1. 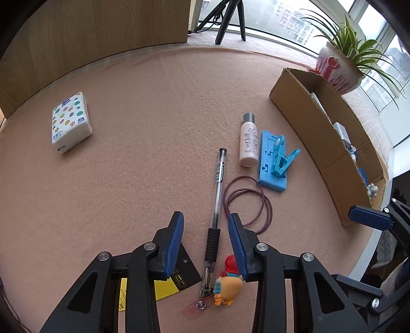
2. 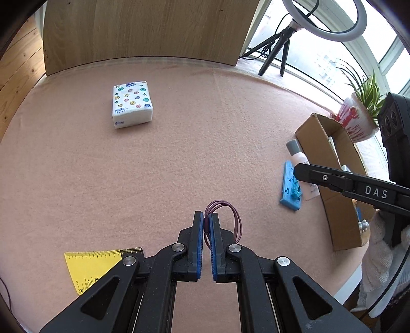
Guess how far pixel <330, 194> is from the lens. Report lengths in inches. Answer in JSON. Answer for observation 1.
{"value_in": 7.5}
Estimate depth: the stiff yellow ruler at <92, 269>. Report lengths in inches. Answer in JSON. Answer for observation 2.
{"value_in": 4.5}
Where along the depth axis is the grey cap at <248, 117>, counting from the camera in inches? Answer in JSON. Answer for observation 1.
{"value_in": 7.5}
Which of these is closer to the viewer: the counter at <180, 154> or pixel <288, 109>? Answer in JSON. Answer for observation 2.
{"value": "counter at <180, 154>"}
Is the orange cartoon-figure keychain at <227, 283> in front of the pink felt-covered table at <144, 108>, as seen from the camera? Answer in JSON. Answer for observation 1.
{"value": true}
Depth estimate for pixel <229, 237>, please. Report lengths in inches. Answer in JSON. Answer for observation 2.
{"value_in": 3.5}
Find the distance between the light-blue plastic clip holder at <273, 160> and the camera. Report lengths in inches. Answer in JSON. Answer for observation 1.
{"value_in": 7.0}
